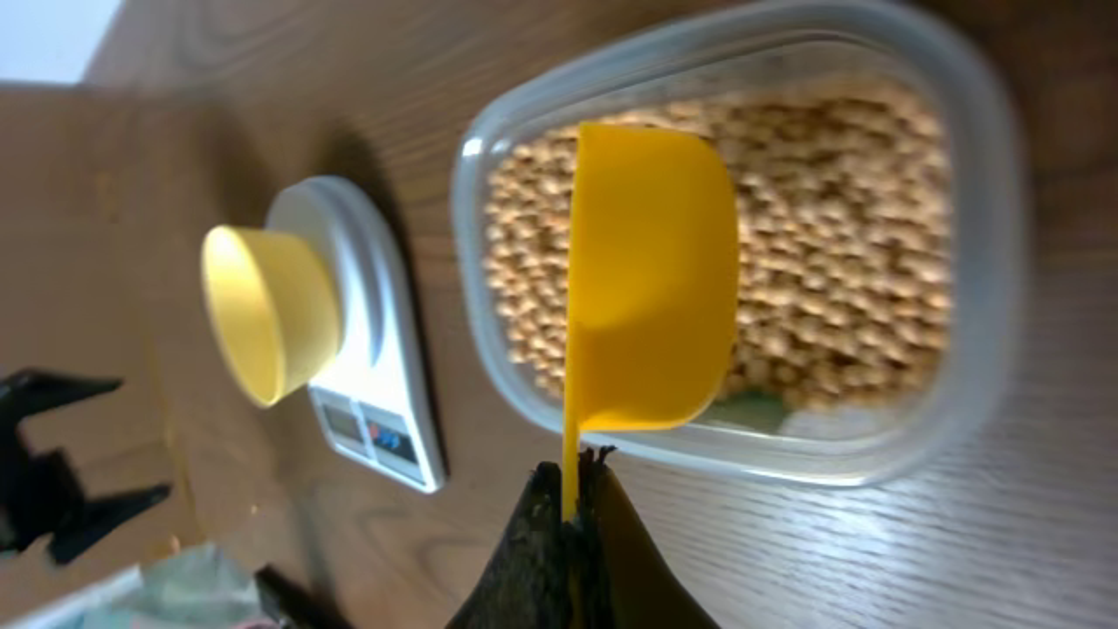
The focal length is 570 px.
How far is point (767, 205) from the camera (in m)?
0.167
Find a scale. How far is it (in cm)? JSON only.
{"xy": [371, 400], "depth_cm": 40.6}
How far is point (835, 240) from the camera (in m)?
0.160
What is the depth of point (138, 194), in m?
0.782
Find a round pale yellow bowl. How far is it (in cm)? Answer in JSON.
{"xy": [266, 276], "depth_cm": 32.6}
